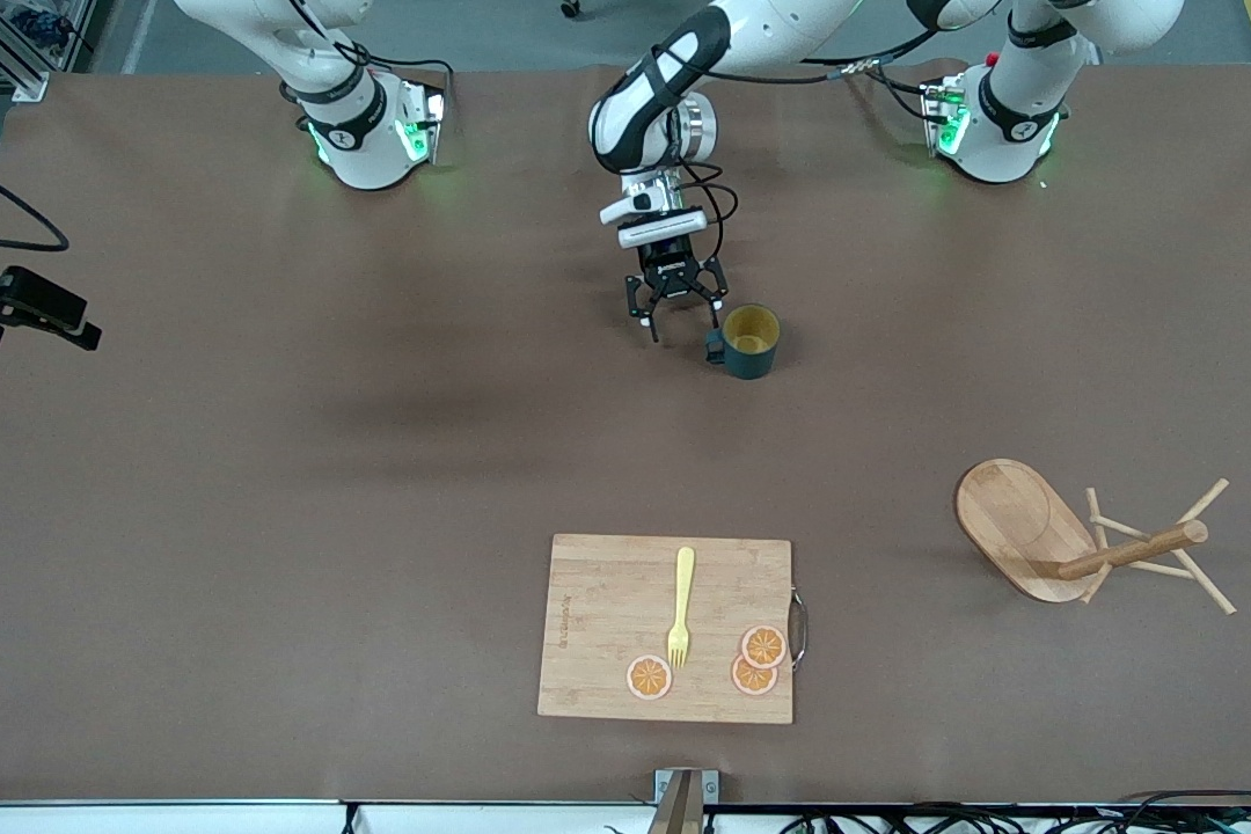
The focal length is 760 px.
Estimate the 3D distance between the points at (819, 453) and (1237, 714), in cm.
62.2
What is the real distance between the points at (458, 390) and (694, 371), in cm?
36.1
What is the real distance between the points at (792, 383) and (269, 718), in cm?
85.0
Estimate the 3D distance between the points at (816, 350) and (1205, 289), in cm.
63.1
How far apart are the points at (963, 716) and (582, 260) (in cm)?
86.5
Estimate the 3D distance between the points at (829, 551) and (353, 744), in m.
0.676
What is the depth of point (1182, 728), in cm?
97.2
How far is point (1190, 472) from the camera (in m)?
1.095
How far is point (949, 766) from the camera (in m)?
0.964
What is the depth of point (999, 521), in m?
1.061
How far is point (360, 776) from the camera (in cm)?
97.5
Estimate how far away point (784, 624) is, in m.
1.018
